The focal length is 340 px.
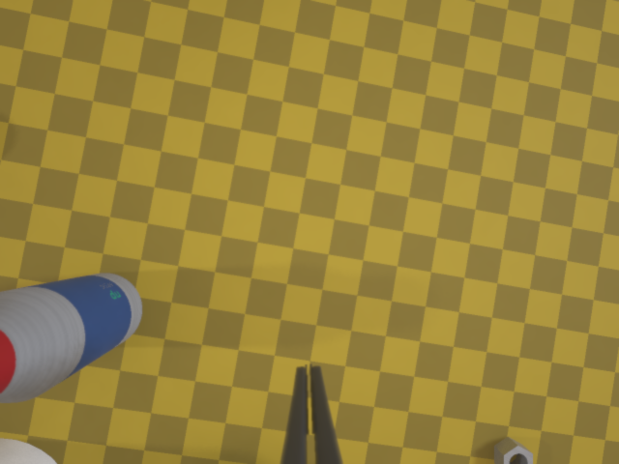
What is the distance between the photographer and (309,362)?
217mm

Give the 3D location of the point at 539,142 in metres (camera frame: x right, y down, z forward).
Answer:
(0.155, -0.060, 0.230)

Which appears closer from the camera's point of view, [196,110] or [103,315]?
[103,315]

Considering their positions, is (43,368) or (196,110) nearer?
(43,368)

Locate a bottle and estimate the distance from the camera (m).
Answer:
(61,330), 0.138 m

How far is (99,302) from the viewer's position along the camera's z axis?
169 mm

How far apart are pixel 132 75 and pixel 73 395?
200mm

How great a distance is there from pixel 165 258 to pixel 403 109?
0.180 metres

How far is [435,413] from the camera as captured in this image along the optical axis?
0.222m

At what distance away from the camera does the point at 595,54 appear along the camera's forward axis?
0.768 ft

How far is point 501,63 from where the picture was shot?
22.9 centimetres

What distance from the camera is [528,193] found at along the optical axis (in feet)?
0.752

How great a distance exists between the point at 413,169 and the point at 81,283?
0.202 meters

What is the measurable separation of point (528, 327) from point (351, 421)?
133 millimetres

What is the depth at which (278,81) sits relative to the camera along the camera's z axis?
0.219 metres

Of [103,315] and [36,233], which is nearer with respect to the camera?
[103,315]

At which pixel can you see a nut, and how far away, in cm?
(511, 449), 21.5 cm

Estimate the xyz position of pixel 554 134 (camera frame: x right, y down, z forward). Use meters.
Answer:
(0.166, -0.066, 0.231)

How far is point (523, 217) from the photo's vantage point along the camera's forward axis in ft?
0.750
